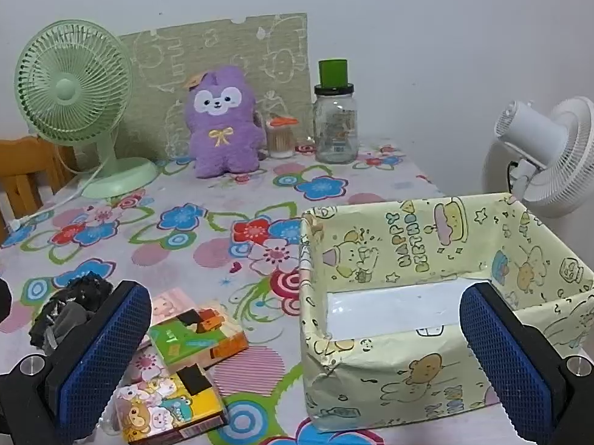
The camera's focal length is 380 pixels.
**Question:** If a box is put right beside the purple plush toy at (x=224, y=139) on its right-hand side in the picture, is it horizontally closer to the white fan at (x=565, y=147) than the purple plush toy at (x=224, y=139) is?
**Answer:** yes

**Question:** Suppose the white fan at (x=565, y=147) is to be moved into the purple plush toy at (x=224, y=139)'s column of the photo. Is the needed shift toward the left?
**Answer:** yes

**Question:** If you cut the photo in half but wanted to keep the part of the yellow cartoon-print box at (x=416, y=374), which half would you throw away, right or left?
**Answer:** left

